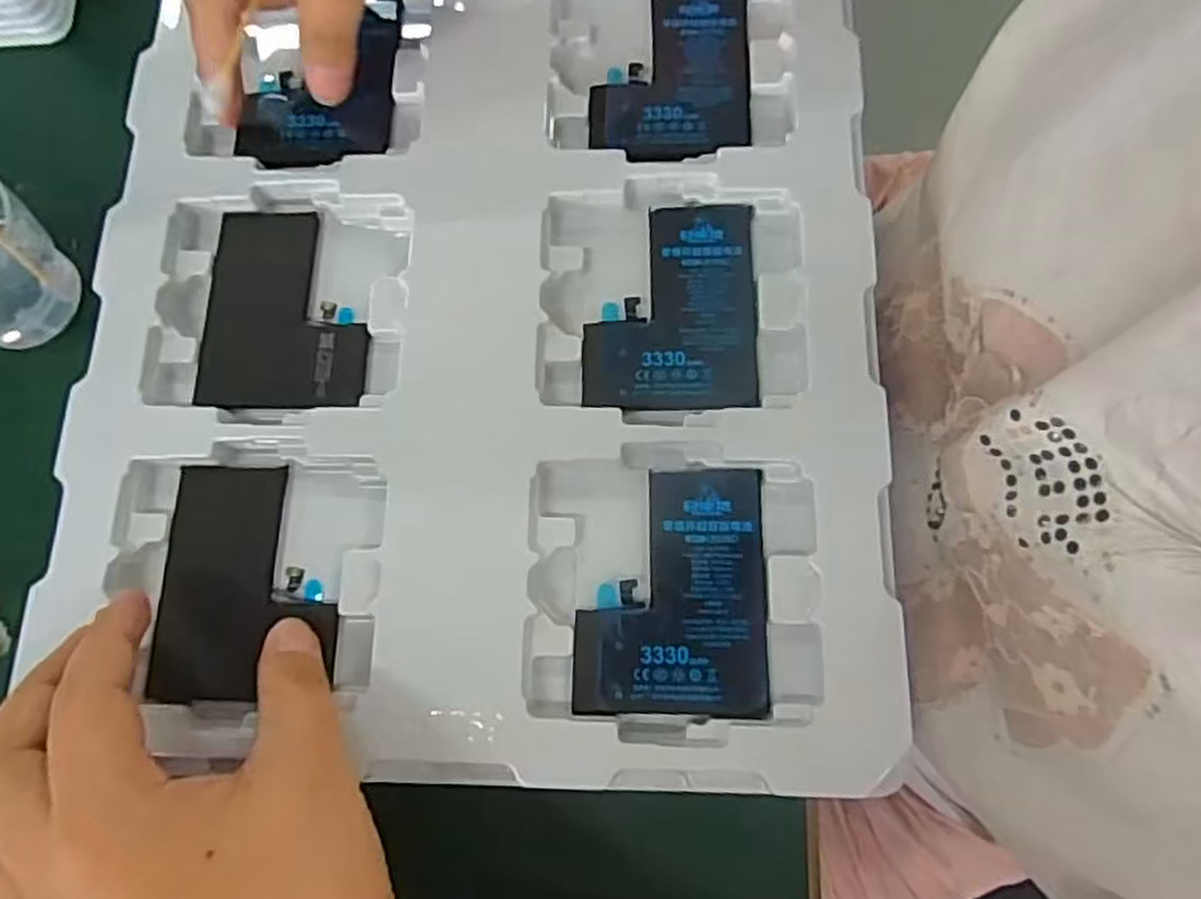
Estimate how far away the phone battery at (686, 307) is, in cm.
27.4
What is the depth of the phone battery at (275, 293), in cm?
28.4
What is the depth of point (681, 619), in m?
0.24
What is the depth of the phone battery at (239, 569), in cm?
25.7
